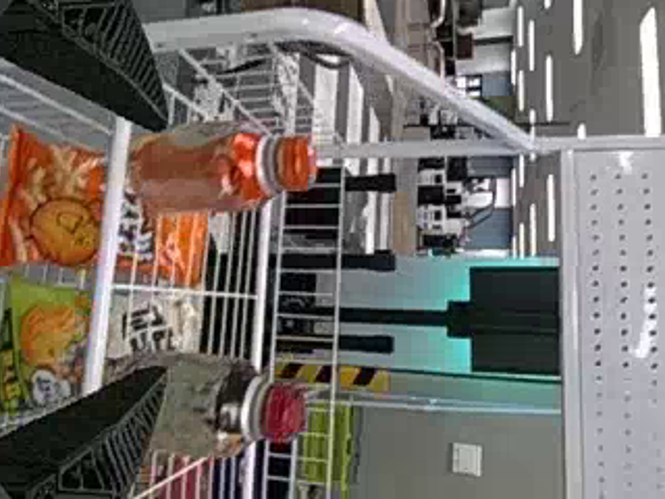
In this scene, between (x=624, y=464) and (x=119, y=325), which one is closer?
(x=624, y=464)

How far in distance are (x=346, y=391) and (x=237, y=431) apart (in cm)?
187.6

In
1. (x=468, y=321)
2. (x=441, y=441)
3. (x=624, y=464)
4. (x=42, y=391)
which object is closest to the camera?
(x=624, y=464)

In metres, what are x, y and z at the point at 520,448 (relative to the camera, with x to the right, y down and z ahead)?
(0.805, 0.849, 1.886)

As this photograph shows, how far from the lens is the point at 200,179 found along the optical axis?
0.313 metres

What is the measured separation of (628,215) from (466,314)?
3.002 ft

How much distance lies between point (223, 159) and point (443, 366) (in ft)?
6.348

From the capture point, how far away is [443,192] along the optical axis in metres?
9.050

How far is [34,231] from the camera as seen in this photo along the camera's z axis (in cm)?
51.4

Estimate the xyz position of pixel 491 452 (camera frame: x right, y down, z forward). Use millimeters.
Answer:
(690, 878, 1918)

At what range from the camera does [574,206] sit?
46.4 cm

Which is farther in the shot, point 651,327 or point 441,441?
point 441,441

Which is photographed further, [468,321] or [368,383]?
[368,383]

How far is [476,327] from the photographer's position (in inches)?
51.82

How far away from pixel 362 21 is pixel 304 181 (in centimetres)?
164.3

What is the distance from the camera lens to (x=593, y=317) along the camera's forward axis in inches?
17.57

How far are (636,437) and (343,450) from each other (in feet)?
5.130

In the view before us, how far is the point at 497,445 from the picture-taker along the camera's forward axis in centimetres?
191.5

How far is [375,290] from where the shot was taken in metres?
2.214

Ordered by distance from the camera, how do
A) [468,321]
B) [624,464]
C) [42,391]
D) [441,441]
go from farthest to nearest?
[441,441], [468,321], [42,391], [624,464]

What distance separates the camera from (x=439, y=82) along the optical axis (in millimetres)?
371

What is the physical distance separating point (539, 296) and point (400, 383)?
95.4 cm

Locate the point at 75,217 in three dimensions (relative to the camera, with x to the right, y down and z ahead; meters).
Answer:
(-0.294, -0.037, 0.524)
